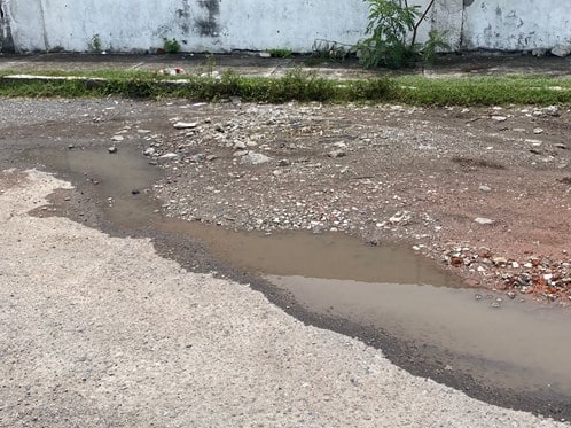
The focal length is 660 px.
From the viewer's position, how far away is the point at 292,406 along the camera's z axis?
293 centimetres

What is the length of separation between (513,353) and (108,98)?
6.83m

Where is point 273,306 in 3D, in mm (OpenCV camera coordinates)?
(-68, 527, 3754)

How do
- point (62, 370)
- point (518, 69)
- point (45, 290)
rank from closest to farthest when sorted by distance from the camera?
point (62, 370), point (45, 290), point (518, 69)

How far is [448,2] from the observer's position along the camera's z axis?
408 inches

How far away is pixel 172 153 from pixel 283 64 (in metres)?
4.47

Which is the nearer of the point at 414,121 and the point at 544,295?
the point at 544,295

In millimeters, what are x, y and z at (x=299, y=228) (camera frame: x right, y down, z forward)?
(102, 106, 4713)

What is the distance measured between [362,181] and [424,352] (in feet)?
7.26

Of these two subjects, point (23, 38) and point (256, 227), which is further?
point (23, 38)

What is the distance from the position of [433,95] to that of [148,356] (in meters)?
5.34

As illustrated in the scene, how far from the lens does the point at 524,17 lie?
10.3 m

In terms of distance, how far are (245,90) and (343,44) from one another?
3152 millimetres

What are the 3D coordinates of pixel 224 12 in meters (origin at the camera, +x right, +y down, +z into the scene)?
(-1.02, -3.36, 11.14)

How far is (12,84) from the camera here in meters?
9.54

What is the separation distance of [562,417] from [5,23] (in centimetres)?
1166

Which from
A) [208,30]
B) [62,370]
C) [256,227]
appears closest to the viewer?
[62,370]

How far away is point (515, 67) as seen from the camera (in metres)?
9.58

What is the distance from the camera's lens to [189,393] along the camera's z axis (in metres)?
3.04

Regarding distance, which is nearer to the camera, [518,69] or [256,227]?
[256,227]

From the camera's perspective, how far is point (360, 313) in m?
3.70

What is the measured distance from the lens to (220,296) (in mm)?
3854

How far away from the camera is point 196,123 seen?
7184 mm
